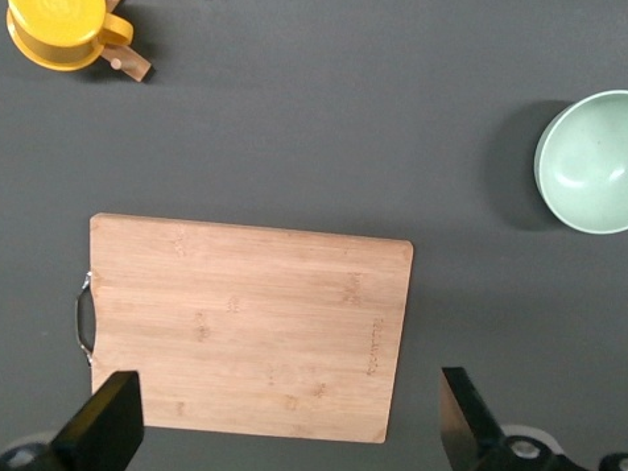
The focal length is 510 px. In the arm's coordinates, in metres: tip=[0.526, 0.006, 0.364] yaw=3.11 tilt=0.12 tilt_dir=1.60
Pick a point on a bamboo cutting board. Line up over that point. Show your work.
Bamboo cutting board: pixel (251, 329)
Going straight down, the gripper lands at: (311, 196)
Error right in the image ≈ -0.068 m
Error up in the image ≈ -0.140 m
Image right, in the arm's axes = (cos(yaw), sin(yaw)) = (cos(3.11), sin(3.11)) = (-1.000, 0.032)
Image up, in the arm's axes = (-sin(yaw), cos(yaw)) = (-0.032, -1.000)
Move = error right · image right + error up · image up = -0.068 · (-1.000, 0.032) + (-0.140) · (-0.032, -1.000) = (0.072, 0.138) m
Target = tip + move = (0.526, 0.006) + (0.072, 0.138) = (0.598, 0.144) m
Length of the move = √(0.072² + 0.138²) = 0.156 m
Already lined up (within 0.02 m)? 0.156 ≥ 0.02, so no
